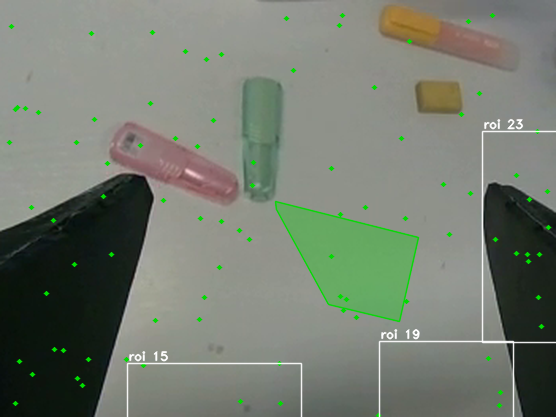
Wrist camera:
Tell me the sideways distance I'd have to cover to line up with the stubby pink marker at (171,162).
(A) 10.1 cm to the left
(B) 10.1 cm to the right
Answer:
A
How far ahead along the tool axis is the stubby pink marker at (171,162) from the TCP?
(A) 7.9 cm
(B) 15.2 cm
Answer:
B
